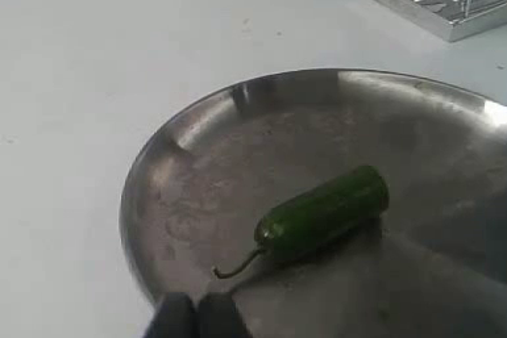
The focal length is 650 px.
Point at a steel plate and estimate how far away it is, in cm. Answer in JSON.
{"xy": [451, 322], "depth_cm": 28.2}
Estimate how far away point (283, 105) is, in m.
0.411
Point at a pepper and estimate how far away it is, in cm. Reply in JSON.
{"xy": [311, 220], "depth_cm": 30.8}
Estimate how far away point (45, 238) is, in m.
0.332
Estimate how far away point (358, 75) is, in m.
0.419
